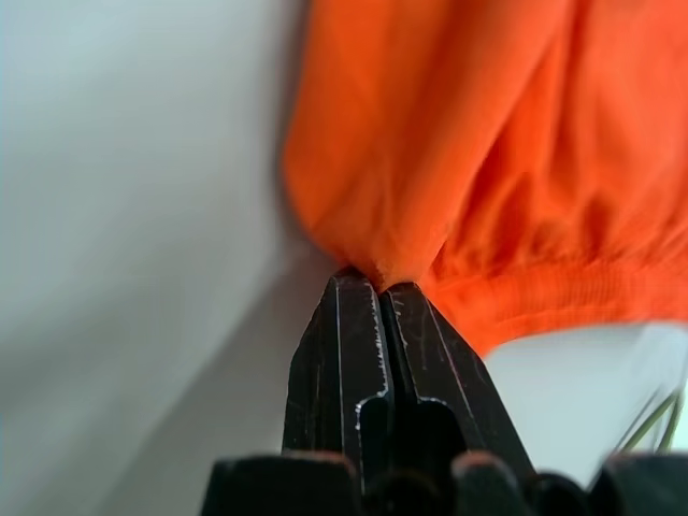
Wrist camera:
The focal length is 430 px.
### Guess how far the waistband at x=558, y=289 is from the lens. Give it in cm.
13.5 centimetres.

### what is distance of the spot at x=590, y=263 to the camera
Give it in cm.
14.2 centimetres.

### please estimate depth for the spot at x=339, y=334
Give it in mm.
66 millimetres.

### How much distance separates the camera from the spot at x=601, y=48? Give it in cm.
11.6 centimetres.

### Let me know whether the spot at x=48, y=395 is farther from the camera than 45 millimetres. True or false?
True.

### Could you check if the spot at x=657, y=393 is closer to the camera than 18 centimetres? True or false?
False.

